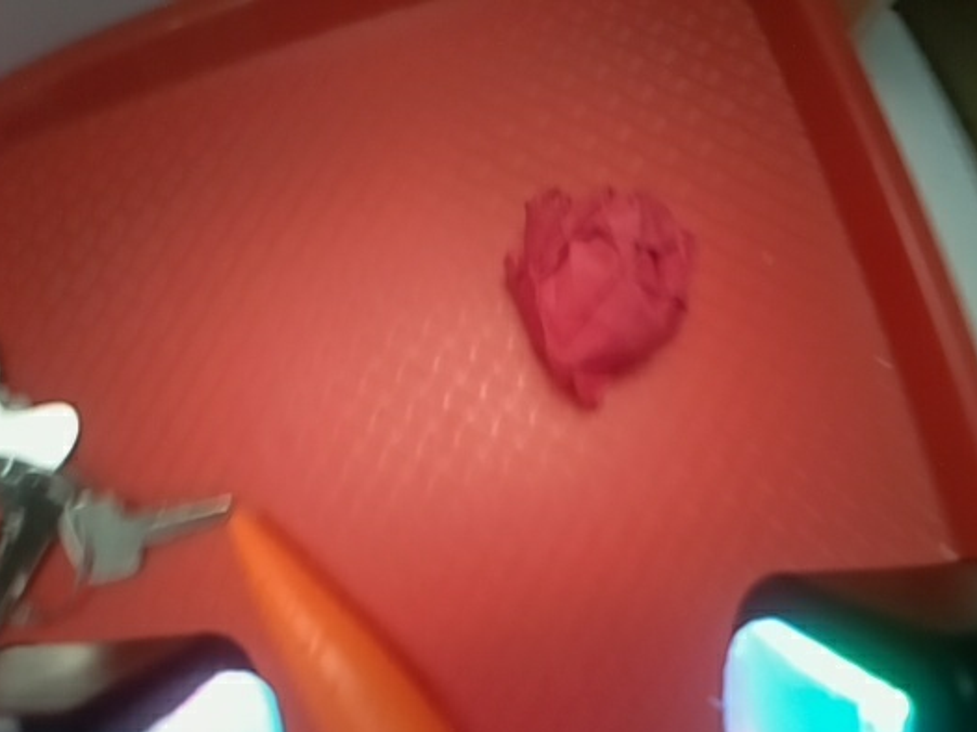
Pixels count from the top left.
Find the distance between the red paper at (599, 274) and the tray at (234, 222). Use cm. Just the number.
12.1
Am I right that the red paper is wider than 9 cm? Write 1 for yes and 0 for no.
0
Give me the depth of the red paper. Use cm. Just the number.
18.5
